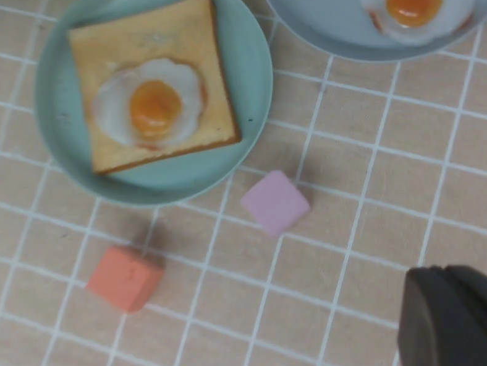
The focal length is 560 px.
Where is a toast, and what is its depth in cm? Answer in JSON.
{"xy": [172, 32], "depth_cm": 42.8}
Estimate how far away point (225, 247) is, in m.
0.414
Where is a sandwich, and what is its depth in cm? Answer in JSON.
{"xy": [158, 109], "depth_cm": 40.9}
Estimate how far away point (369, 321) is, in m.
0.388
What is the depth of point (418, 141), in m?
0.401
